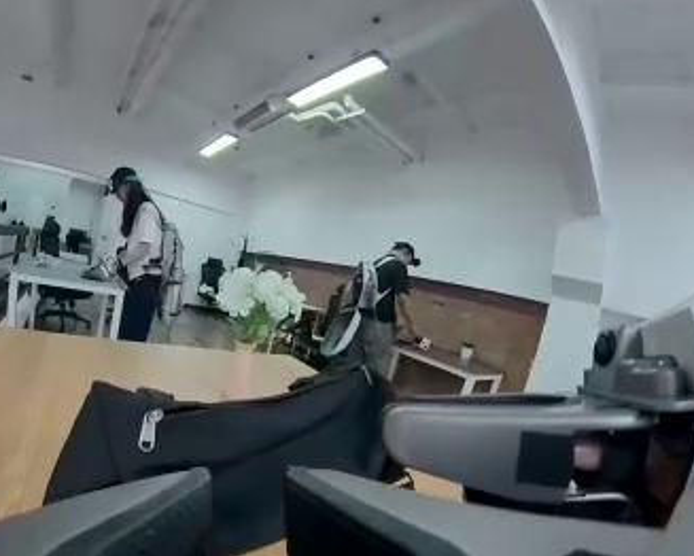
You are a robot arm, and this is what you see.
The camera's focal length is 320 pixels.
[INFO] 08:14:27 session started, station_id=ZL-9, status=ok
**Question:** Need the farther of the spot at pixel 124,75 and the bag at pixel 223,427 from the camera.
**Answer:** the spot at pixel 124,75

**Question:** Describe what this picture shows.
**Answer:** A gripper's camera looks over a black zippered bag on a table, with white flowers behind it and two people in caps and backpacks standing at other tables in a white-walled room.

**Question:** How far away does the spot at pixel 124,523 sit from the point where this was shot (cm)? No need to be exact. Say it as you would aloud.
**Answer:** five centimetres

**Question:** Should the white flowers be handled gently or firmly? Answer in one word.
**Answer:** Gently

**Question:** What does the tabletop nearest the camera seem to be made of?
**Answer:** Light-coloured wood

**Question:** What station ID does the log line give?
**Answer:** ZL-9

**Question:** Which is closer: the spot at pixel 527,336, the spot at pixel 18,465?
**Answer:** the spot at pixel 18,465

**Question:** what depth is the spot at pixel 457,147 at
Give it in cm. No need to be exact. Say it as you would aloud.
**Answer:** three hundred fifty-five centimetres

